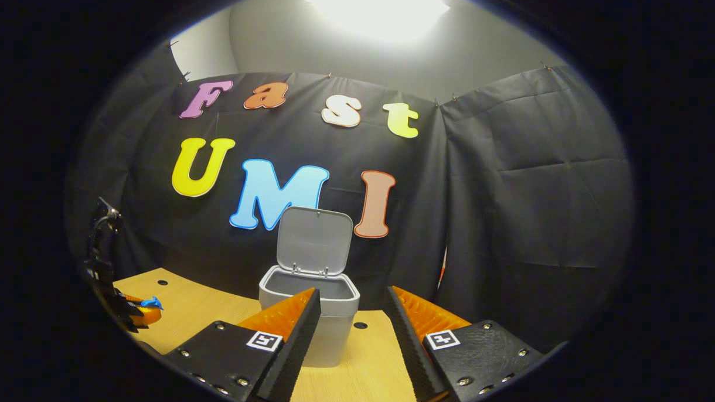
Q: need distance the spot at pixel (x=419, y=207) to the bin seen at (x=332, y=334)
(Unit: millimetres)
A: Estimated: 693 millimetres.
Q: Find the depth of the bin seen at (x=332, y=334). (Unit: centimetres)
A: Close to 29.0 centimetres.
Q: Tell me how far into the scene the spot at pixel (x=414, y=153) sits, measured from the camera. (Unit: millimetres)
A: Depth: 865 millimetres.
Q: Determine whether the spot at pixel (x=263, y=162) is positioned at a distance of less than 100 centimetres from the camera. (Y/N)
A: Y.
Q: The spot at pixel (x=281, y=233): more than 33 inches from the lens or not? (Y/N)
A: N.
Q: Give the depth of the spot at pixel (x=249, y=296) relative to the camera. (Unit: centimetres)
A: That's 58.1 centimetres.
